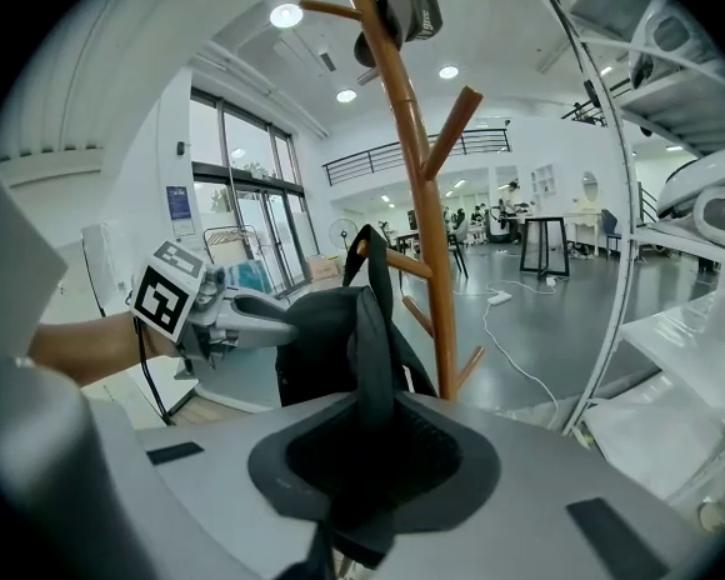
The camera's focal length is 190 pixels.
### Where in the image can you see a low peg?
406,266

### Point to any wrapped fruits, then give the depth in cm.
I don't see any wrapped fruits in this image.

